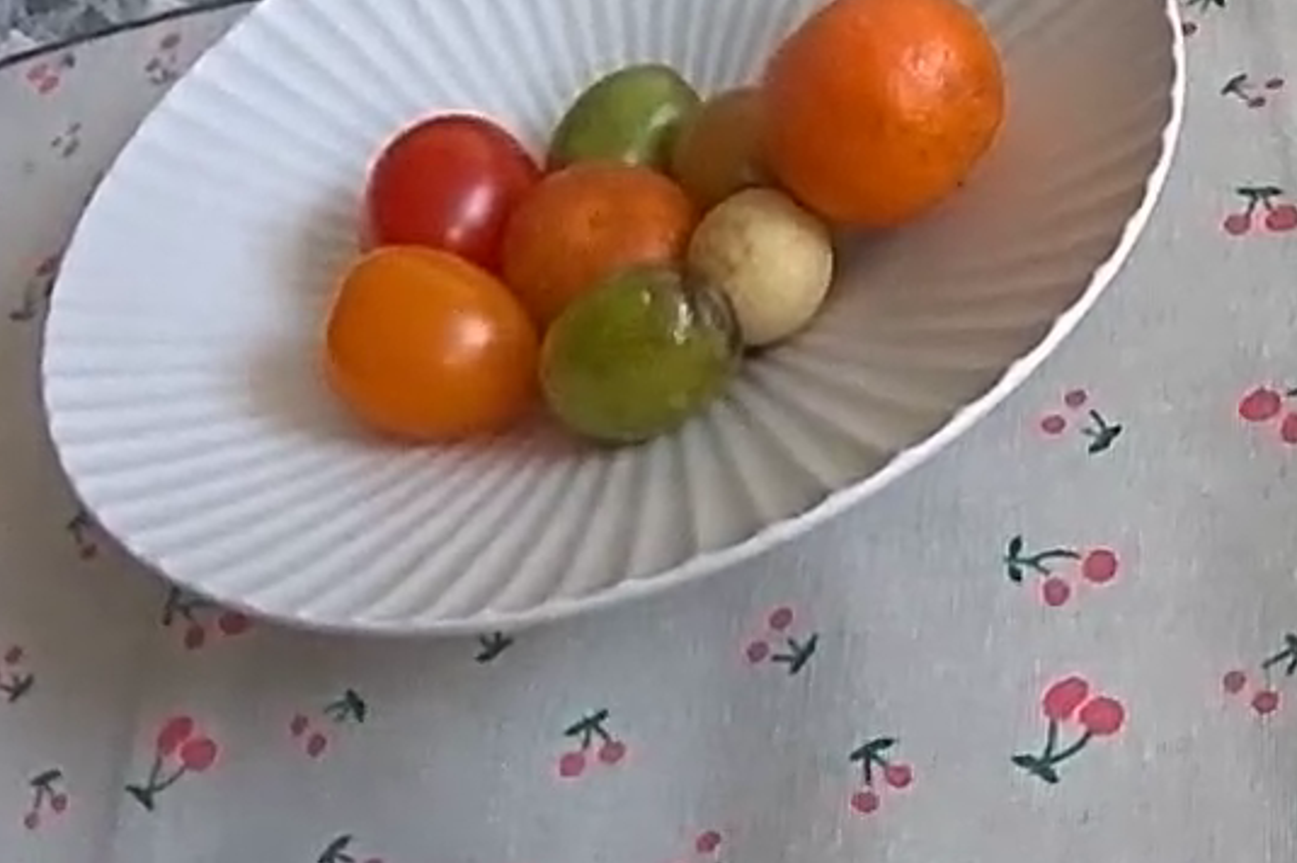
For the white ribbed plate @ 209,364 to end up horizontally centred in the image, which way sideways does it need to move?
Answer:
Right.
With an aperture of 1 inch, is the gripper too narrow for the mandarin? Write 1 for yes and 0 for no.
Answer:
1
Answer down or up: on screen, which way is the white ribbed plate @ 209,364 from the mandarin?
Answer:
Down.
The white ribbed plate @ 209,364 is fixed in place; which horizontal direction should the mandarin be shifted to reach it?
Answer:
Left.
